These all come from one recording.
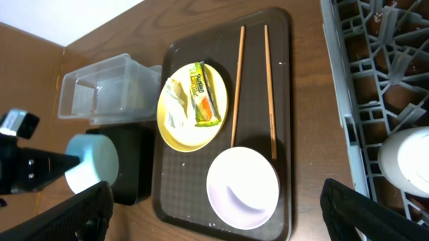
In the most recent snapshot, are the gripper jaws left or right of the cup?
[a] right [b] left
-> b
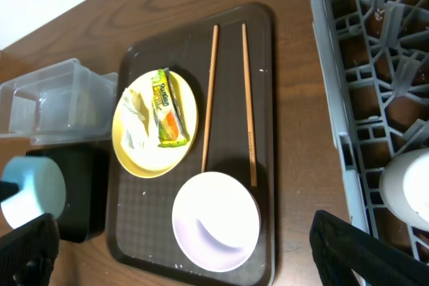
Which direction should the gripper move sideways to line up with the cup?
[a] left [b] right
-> b
